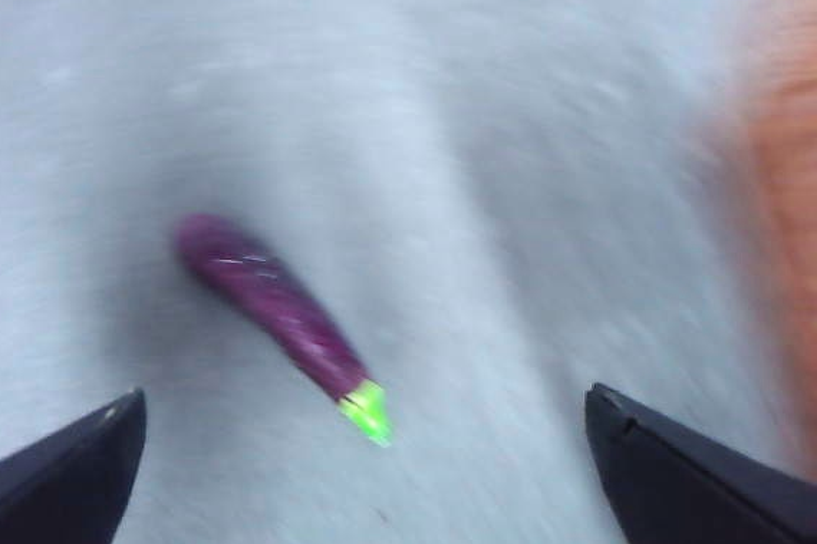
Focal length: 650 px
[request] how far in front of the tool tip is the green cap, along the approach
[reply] 20.7cm
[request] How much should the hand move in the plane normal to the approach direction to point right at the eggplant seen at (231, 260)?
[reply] left 7.9cm / down 5.1cm
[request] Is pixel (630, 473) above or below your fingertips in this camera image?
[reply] below
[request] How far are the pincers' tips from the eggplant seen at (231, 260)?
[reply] 25.7cm
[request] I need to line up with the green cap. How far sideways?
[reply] left 0.4cm
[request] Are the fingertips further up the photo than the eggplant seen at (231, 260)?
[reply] no
